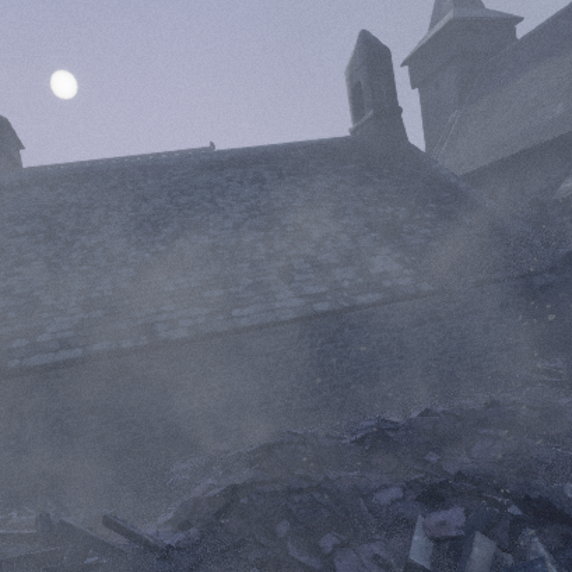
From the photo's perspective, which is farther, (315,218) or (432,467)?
(315,218)

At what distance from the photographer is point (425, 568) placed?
4688 mm

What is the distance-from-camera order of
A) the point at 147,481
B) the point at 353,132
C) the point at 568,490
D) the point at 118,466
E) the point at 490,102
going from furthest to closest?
the point at 490,102, the point at 353,132, the point at 118,466, the point at 147,481, the point at 568,490

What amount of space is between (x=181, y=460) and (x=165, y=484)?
2.17m

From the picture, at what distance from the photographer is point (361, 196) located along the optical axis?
15.8 meters

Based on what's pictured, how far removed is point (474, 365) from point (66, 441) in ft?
35.7

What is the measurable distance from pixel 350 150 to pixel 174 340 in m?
11.6

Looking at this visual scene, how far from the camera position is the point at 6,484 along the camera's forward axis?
8876mm

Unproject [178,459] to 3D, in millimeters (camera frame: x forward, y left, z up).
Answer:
(10172, 2601, -4168)

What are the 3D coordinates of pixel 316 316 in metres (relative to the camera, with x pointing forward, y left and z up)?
(11.36, -0.71, -0.81)

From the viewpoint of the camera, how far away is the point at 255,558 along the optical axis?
5396 mm

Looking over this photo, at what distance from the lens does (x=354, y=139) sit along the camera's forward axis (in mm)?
19199

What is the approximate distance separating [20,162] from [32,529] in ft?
88.5

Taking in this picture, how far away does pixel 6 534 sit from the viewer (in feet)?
21.0

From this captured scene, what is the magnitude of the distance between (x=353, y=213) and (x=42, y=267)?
9.49 metres

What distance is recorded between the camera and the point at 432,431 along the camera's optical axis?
8.25 m

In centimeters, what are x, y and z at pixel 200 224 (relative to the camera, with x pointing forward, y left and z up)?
(1368, 267, 184)

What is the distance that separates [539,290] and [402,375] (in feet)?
15.3

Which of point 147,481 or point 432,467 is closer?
point 432,467

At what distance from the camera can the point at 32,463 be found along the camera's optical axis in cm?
908

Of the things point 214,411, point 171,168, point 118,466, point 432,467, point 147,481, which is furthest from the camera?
point 171,168

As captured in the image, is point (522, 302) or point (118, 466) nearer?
point (118, 466)

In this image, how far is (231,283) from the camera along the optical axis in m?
11.8
